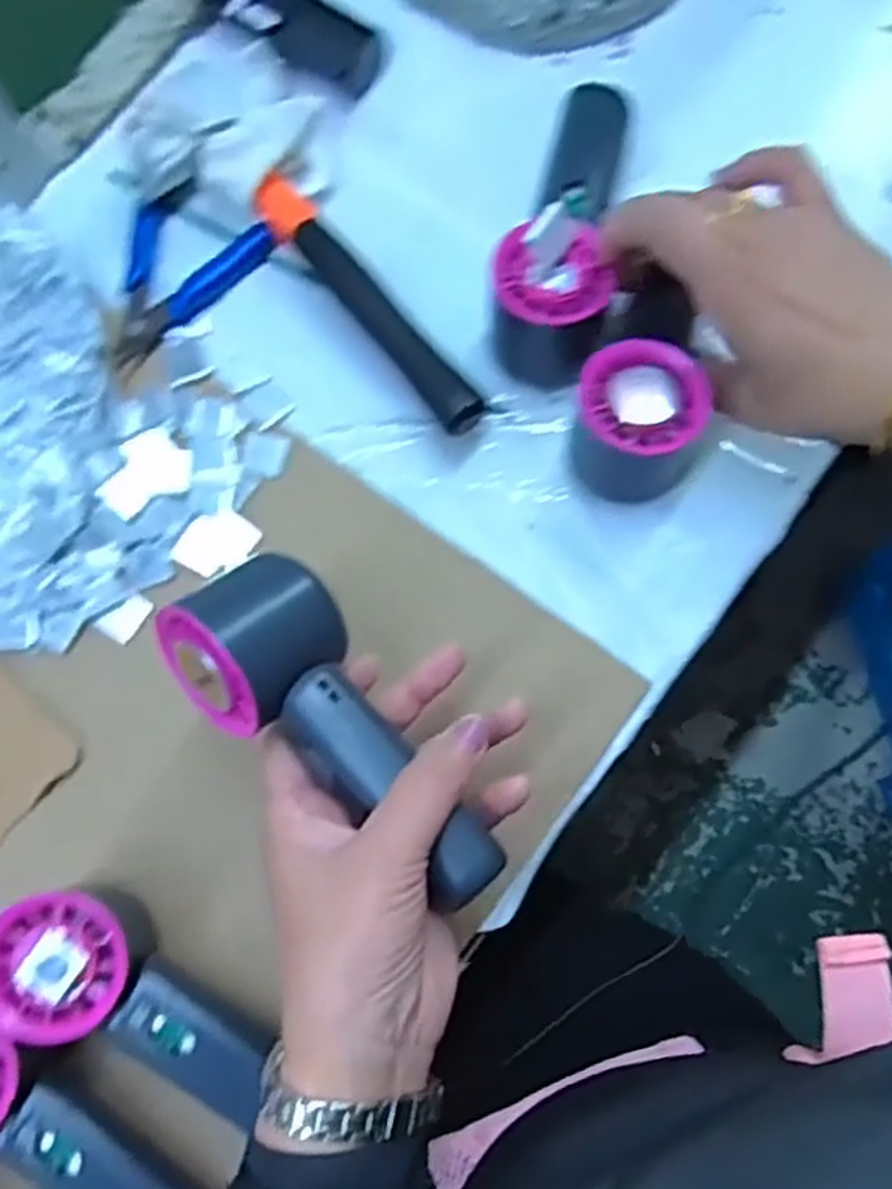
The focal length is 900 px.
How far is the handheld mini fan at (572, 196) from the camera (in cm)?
44.2
